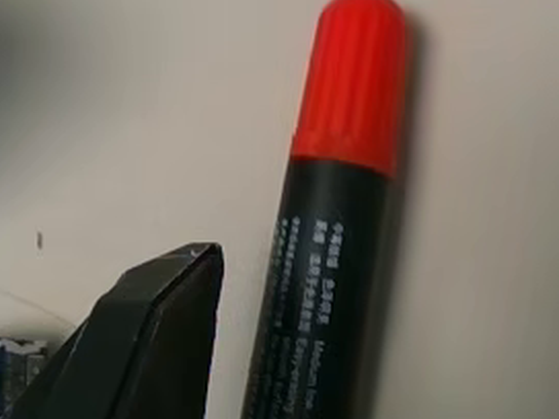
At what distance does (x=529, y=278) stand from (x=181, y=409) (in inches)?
2.39

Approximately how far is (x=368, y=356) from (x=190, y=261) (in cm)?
3.9

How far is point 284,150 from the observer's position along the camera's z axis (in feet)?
0.473

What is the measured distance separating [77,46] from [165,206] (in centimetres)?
3.7

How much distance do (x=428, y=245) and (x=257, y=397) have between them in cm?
3.7

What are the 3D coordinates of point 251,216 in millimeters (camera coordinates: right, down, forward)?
(-4, 1, 143)

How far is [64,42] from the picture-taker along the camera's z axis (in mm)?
160

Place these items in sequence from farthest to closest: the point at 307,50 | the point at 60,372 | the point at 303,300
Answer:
the point at 307,50 → the point at 303,300 → the point at 60,372

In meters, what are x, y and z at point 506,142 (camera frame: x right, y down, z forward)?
(0.039, -0.011, 0.135)

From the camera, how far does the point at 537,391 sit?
0.125 m

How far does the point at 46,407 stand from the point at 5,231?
76 millimetres

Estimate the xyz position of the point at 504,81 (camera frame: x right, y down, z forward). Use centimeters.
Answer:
(3.9, -2.2, 13.7)

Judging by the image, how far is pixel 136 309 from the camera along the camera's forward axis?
0.097 metres

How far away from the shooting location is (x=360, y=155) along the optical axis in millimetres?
129

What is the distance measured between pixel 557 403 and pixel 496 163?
41 mm

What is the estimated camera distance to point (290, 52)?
0.486ft

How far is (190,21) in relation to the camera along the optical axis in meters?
0.154

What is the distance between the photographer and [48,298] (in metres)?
0.148

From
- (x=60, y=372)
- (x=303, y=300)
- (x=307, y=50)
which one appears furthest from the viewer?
(x=307, y=50)

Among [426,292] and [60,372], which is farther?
[426,292]

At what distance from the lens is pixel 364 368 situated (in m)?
0.133

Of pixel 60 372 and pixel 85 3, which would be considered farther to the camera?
pixel 85 3
